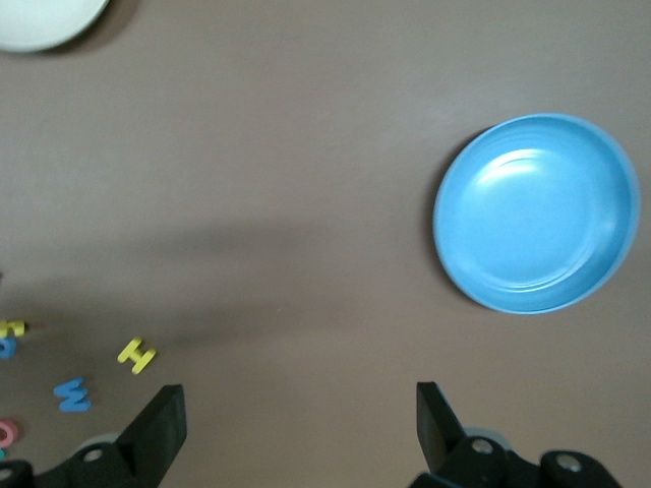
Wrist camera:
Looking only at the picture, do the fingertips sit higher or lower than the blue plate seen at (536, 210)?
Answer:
lower
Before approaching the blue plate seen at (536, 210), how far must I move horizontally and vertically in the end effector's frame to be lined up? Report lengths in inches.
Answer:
9.0 in to the right and 2.6 in up
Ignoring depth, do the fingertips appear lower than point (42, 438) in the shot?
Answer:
no
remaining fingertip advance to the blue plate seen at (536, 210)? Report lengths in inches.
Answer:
roughly 9.7 in
